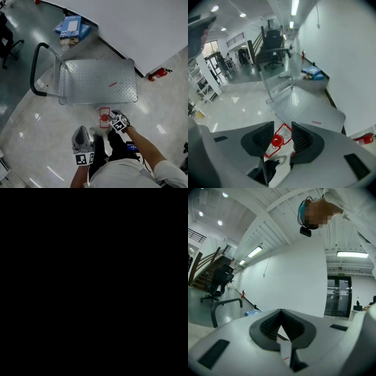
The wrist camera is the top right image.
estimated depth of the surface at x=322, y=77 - 1.01m
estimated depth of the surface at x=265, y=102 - 1.10m
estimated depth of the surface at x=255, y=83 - 1.23m
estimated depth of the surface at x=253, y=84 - 1.26m
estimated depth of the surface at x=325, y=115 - 0.58m
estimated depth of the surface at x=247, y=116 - 0.90m
